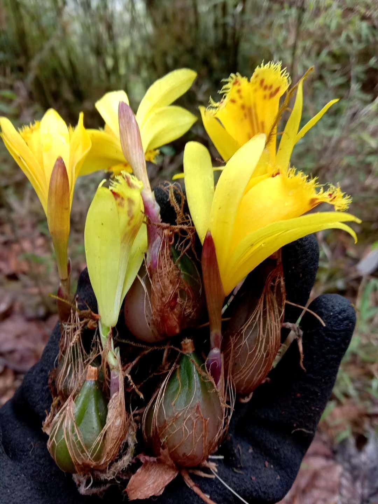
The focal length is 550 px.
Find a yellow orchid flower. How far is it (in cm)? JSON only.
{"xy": [114, 244], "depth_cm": 16.5}
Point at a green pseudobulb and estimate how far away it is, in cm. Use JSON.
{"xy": [85, 427], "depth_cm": 16.2}
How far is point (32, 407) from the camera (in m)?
0.205
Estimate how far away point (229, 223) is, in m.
0.159
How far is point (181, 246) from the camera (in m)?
0.177
